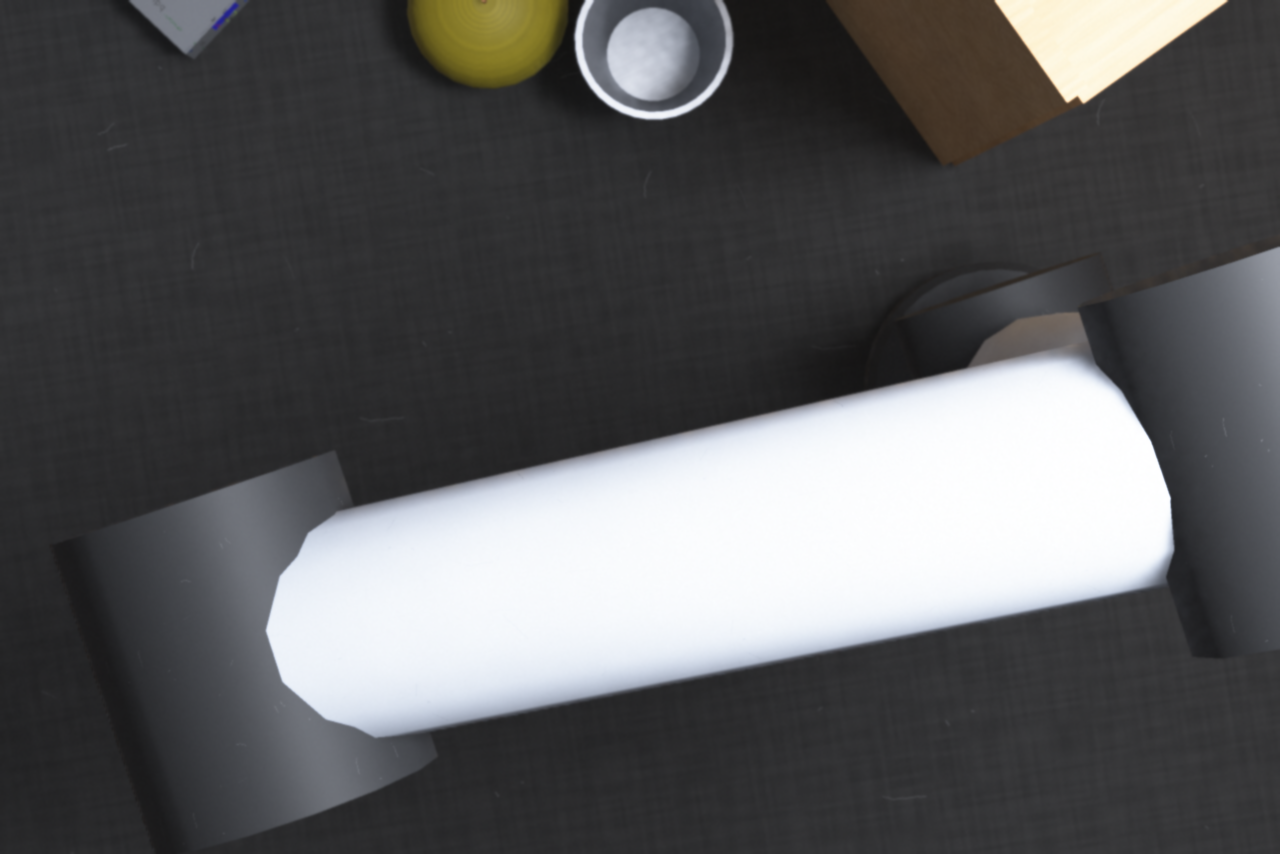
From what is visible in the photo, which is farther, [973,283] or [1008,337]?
[973,283]

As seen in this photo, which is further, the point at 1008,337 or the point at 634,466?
the point at 1008,337

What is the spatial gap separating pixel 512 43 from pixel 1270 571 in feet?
2.521

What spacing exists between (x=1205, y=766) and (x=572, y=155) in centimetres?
44.3

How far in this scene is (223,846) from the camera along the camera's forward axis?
1.703 m

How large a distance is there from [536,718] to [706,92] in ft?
1.090

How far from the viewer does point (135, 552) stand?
1055 millimetres

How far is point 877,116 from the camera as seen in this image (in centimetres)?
169.1

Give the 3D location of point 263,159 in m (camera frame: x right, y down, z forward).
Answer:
(-0.189, -0.134, 1.692)

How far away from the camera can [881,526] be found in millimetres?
977

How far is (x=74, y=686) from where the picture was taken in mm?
1701

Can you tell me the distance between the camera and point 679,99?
1649 mm

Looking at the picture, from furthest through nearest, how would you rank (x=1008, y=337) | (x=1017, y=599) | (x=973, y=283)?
(x=973, y=283), (x=1008, y=337), (x=1017, y=599)

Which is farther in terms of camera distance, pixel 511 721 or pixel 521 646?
pixel 511 721

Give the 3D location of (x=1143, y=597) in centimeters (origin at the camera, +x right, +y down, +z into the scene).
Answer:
(25.3, 8.6, 169.9)

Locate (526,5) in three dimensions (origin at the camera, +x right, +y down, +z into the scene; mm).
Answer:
(-55, -202, 1621)

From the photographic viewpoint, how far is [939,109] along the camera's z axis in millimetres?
1554

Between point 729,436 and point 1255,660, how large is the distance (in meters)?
0.750

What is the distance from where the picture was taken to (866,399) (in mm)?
1003

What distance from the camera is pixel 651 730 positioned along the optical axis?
5.581 feet

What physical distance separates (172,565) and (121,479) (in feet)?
2.148

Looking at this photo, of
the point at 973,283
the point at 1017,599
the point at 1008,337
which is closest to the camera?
the point at 1017,599

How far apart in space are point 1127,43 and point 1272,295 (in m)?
0.298
